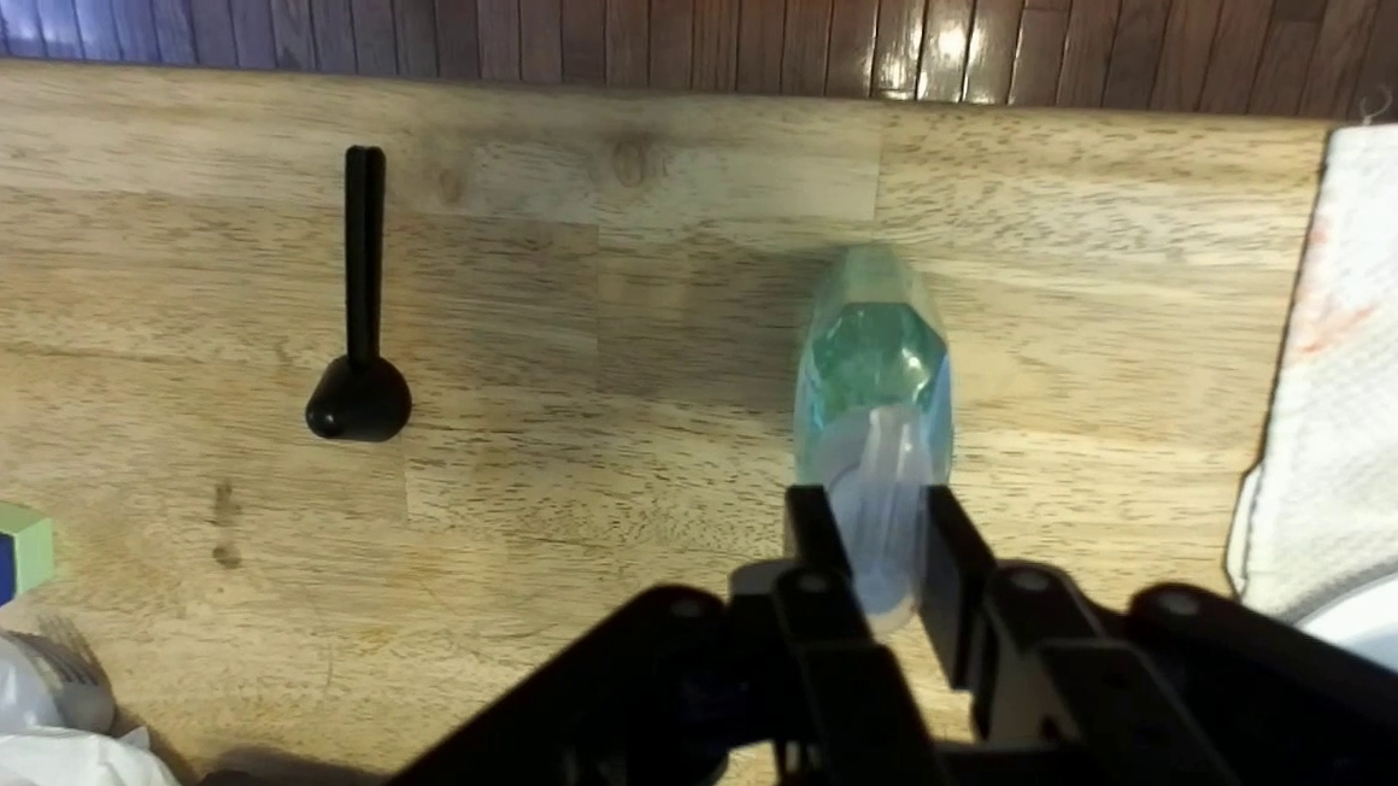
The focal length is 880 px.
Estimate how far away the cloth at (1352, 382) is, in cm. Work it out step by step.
Actual span ≈ 15.9 cm
Edges: (1352, 128), (1352, 578)
Apparent span = 578 - 128 = 450 px
Depth = focal length × actual span / apparent span = 880 × 15.9 / 450 = 31.1 cm
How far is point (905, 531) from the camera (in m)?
0.168
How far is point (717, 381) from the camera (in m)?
0.334
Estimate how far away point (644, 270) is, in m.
0.323
